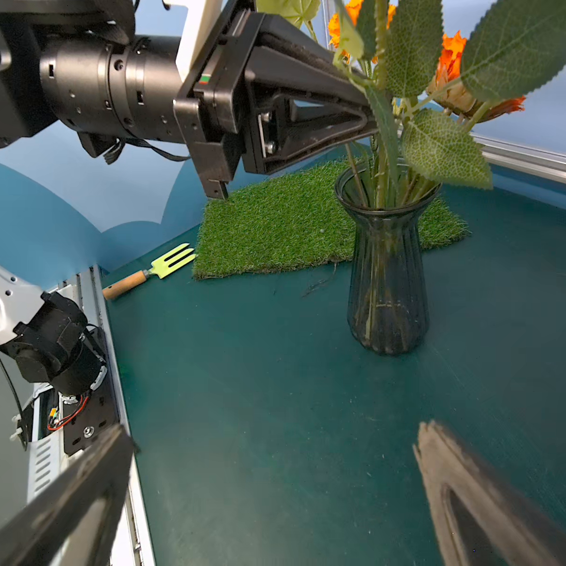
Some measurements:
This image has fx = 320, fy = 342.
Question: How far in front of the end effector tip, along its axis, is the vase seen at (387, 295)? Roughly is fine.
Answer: 0.25 metres

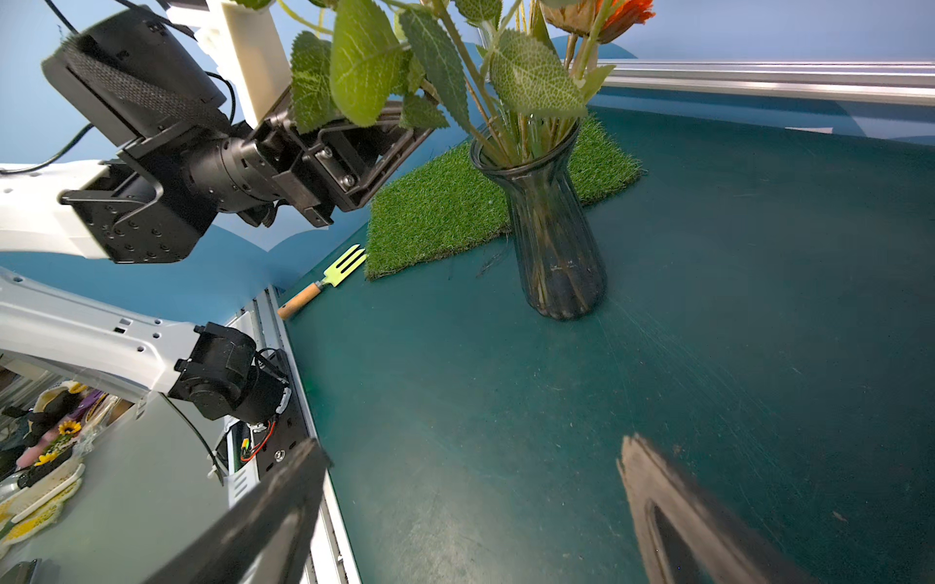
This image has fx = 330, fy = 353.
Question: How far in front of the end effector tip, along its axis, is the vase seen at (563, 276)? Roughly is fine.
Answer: 0.26 metres

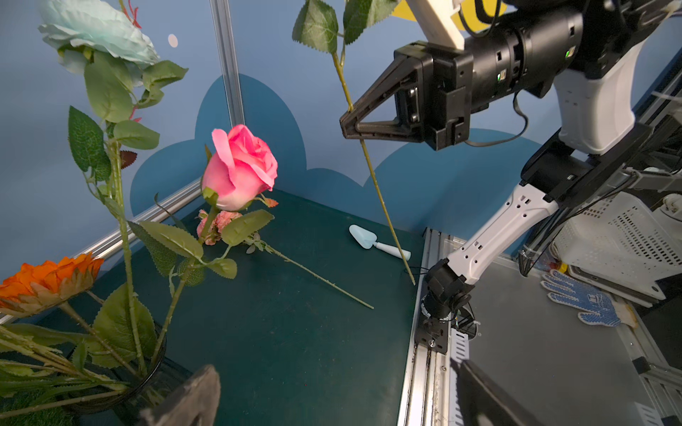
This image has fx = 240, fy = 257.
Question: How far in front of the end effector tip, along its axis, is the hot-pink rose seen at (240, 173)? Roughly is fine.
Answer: 0.09 metres

